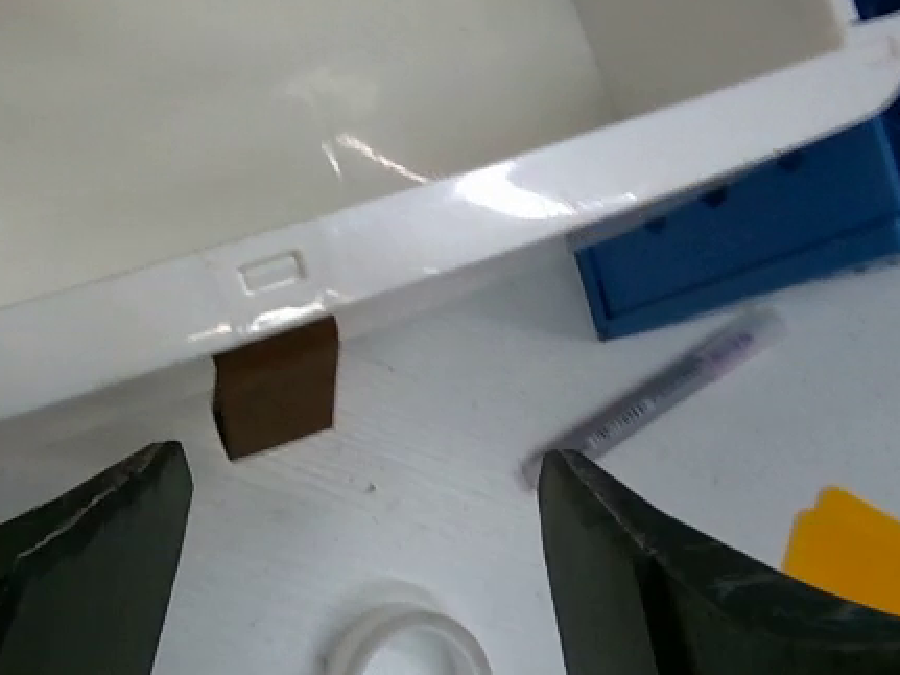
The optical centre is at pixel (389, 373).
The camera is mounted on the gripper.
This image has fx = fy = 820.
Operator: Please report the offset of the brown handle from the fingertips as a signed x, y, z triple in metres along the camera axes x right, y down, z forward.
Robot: [-0.013, -0.014, -0.016]
